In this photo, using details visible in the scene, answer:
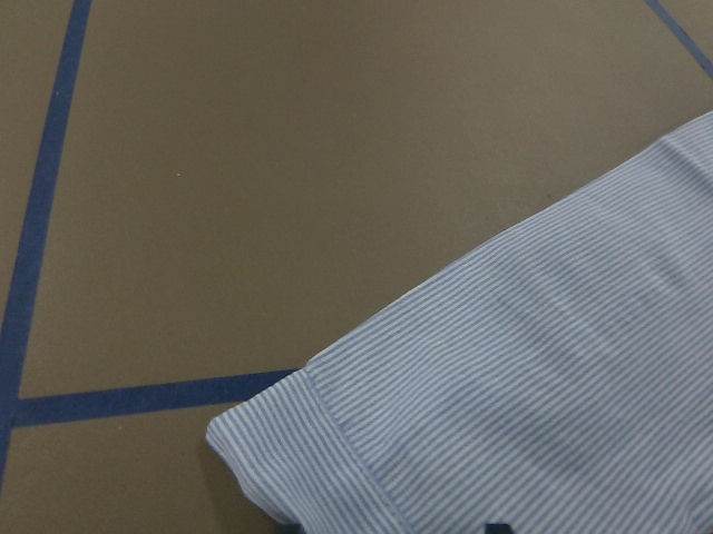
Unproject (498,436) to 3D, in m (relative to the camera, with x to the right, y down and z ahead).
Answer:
(0.049, 0.058, 0.180)

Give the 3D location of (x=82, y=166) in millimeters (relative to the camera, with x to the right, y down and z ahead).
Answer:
(-123, -47, 232)

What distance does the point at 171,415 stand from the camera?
178mm

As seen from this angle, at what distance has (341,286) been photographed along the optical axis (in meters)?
0.215

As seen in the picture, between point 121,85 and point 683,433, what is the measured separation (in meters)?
0.297

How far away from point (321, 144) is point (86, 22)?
6.12 inches

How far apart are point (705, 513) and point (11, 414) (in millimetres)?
239

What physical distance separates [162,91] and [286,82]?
0.064 m

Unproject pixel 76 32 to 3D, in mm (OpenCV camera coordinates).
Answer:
(-153, -130, 281)

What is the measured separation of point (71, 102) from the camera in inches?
9.94

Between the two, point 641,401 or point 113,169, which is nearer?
point 641,401

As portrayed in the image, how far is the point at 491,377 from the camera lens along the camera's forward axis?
0.632 ft

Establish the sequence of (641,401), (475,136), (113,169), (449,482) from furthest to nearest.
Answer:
(475,136)
(113,169)
(641,401)
(449,482)

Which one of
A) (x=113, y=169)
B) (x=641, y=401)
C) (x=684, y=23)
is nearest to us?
(x=641, y=401)

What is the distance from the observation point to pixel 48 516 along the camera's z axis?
0.517ft

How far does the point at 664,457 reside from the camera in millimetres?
187

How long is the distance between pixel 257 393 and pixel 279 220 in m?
0.079

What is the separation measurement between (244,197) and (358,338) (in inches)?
3.37

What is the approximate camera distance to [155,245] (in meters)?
0.214

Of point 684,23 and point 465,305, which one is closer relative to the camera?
point 465,305

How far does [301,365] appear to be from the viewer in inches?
7.63

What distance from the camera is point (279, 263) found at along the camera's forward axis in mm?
217

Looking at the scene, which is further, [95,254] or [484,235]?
[484,235]
